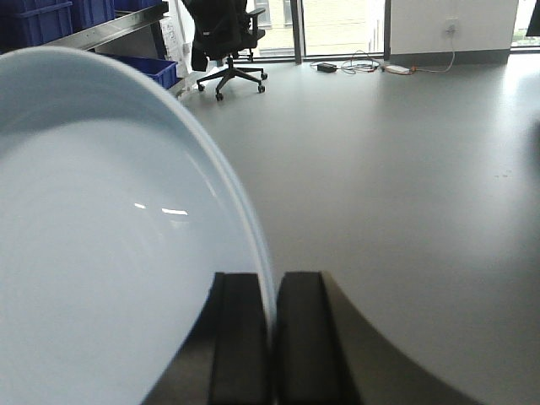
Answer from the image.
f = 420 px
Between the pale bluish-white plate seen at (110, 253) and the surface at (530, 178), what's closest to the camera? Reply in plain English. -> The nearer one is the pale bluish-white plate seen at (110, 253).
Report the point-to-point distance between the pale bluish-white plate seen at (110, 253) and the surface at (526, 88). Reply in plain English. -> Just about 11.1 ft.
How far does the surface at (277, 91) lie from the point of view of this shot? Reply in plain English. -> Roughly 11.1 ft from the viewpoint.
distance from camera to the surface at (311, 260)? Reply in plain English. -> Roughly 5.3 ft.
Is the surface at (526, 88) more distant from the camera than 6 ft? -> Yep
From where this photo was taken, how far away is the surface at (380, 102)? Reply in plain English. -> 9.7 ft, roughly.
Work out how far the surface at (380, 102) is from the surface at (530, 178). Reply in plain English. -> Roughly 4.0 ft.
how far away is the surface at (236, 256) from the surface at (311, 260)
Reply in plain English. -> About 4.9 ft.
